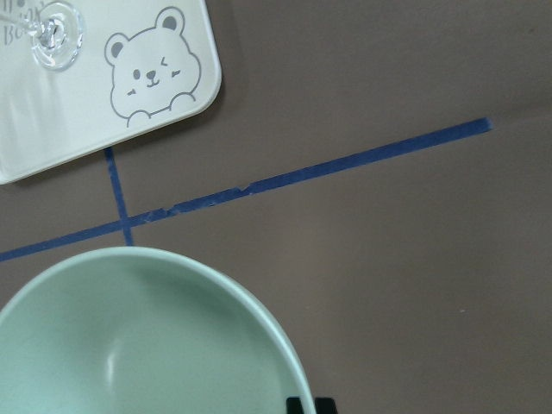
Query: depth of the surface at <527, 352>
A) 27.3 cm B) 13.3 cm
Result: A
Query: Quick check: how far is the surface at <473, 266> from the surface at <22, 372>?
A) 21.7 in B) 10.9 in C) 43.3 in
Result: B
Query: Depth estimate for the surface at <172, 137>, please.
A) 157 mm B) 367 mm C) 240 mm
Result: B
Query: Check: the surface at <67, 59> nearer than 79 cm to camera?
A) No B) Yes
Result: B
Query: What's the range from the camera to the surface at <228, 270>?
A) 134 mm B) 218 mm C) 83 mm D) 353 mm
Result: D
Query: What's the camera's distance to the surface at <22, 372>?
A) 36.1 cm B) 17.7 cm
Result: B
